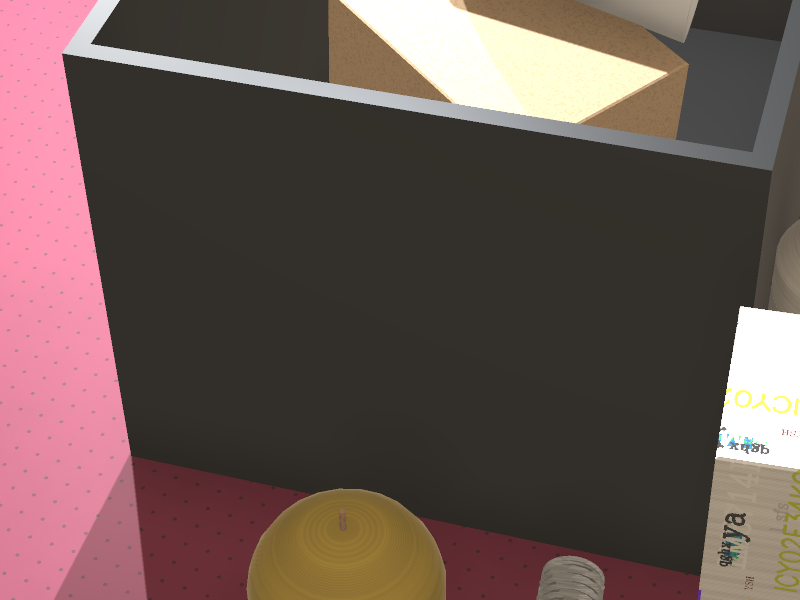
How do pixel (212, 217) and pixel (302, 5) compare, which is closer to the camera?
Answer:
Pixel (212, 217).
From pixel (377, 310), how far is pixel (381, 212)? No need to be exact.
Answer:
About 5 cm.
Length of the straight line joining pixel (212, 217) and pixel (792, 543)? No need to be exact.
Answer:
About 26 cm.
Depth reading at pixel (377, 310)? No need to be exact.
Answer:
About 78 cm.
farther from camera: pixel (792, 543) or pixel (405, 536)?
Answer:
Pixel (405, 536).
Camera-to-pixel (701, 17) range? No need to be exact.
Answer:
About 110 cm.
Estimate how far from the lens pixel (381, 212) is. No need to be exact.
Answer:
About 74 cm.
